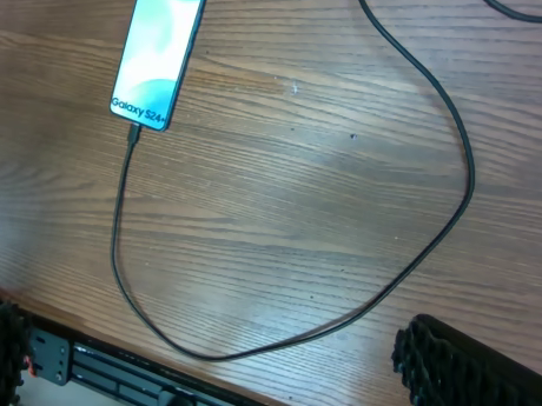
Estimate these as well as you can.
Is the phone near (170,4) less than 30cm away from the gripper tips or not? Answer: no
